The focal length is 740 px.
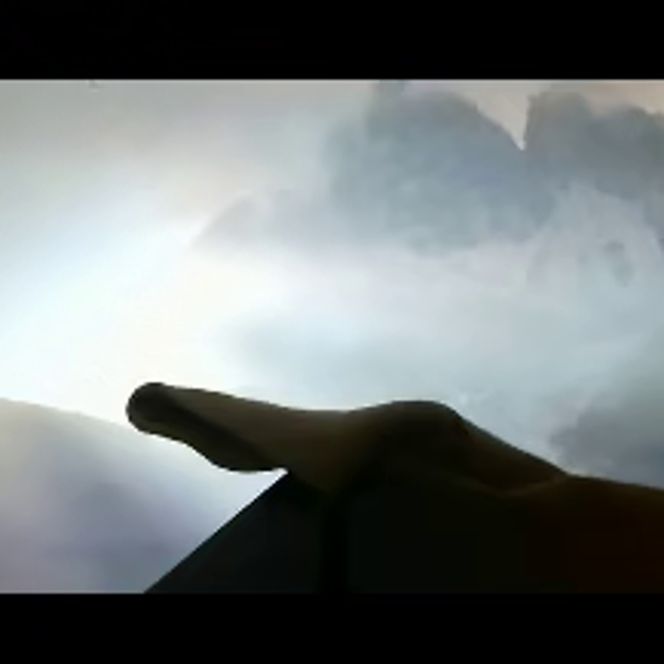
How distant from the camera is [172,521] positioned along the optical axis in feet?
1.095

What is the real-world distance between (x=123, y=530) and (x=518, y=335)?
0.209 m

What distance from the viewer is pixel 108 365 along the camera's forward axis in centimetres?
34.8

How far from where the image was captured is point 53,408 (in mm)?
352

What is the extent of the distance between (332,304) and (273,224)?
47 millimetres

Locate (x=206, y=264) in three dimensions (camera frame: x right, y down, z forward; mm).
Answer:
(-59, -32, 344)

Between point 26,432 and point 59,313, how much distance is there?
0.062 metres

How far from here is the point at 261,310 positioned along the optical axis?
35.3 centimetres

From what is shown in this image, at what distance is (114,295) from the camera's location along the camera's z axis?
34.0 centimetres

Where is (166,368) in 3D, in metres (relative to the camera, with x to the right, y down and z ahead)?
(-0.080, 0.018, 0.352)

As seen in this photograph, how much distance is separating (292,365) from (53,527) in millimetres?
134

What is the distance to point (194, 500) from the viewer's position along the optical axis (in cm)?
33.8

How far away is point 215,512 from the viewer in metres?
0.335

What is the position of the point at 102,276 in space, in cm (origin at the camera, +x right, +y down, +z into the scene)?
(-10.5, -2.5, 33.6)

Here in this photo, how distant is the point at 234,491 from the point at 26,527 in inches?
3.84

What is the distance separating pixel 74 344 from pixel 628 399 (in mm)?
262

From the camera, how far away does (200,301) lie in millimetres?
348

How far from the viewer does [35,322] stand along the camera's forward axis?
0.336m
